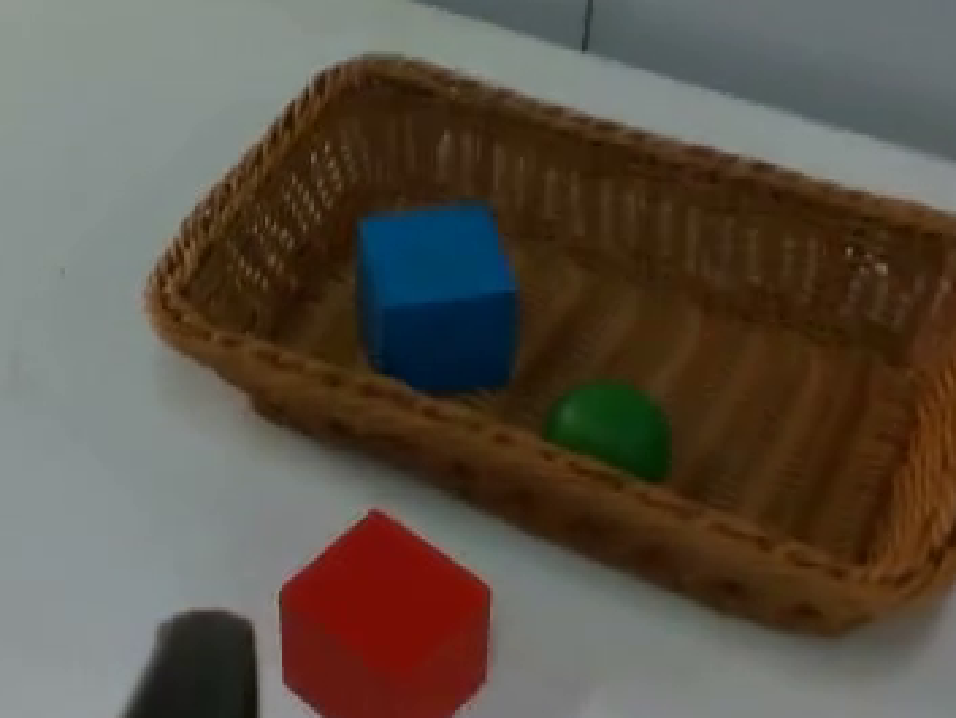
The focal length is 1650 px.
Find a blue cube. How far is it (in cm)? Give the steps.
Position in the image: (440, 315)
Endpoints: (362, 305), (516, 294)
Apparent size = √((516 − 362)² + (305 − 294)²) = 154 px
Physical size ≈ 5.5 cm
Depth = focal length × physical size / apparent size = 1650 × 5.5 / 154 = 58.9 cm
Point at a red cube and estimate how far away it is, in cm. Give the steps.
Position in the image: (385, 619)
Endpoints: (314, 562), (459, 707)
Apparent size = √((459 − 314)² + (707 − 562)²) = 205 px
Physical size ≈ 6.6 cm
Depth = focal length × physical size / apparent size = 1650 × 6.6 / 205 = 53.1 cm
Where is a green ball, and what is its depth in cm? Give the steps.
Position in the image: (602, 421)
Endpoints: (559, 401), (668, 444)
Apparent size = √((668 − 559)² + (444 − 401)²) = 117 px
Physical size ≈ 3.9 cm
Depth = focal length × physical size / apparent size = 1650 × 3.9 / 117 = 55.0 cm
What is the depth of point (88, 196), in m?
0.762
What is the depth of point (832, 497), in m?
0.583
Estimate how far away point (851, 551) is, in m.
0.564
